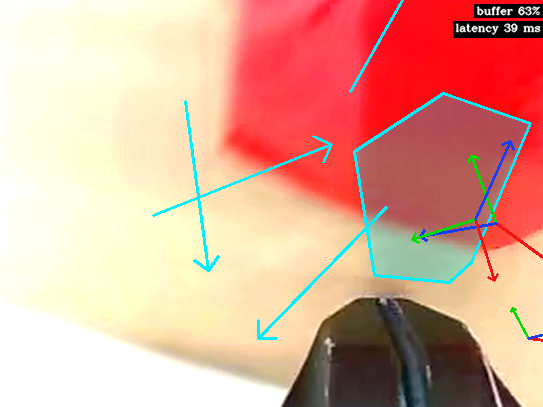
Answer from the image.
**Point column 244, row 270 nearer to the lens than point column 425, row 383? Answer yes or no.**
no

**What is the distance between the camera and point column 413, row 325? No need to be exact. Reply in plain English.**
Around 7 centimetres.

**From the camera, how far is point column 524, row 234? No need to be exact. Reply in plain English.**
That's 8 centimetres.

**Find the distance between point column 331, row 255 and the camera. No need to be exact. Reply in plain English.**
It's roughly 9 centimetres from the lens.

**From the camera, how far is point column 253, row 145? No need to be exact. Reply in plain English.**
The depth is 8 centimetres.

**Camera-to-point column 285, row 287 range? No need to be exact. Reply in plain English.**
Approximately 9 centimetres.

